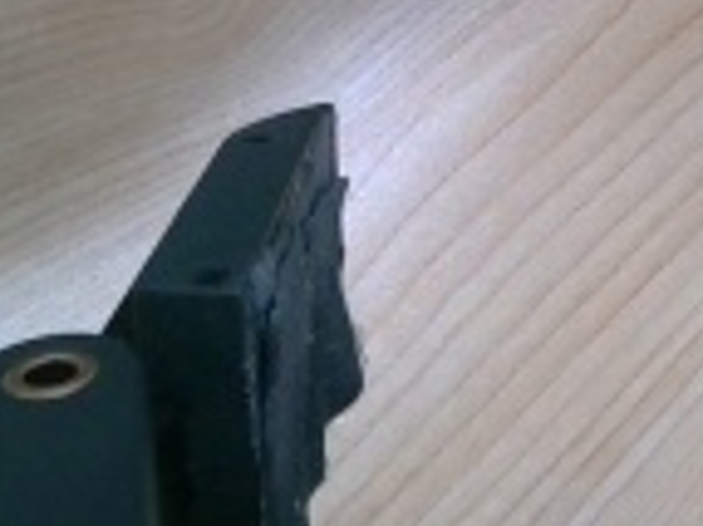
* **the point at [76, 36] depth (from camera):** 0.194 m.
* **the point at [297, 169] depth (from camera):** 0.094 m.
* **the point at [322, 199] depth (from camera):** 0.101 m.
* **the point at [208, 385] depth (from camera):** 0.075 m.
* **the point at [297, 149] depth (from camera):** 0.097 m.
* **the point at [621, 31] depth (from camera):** 0.237 m.
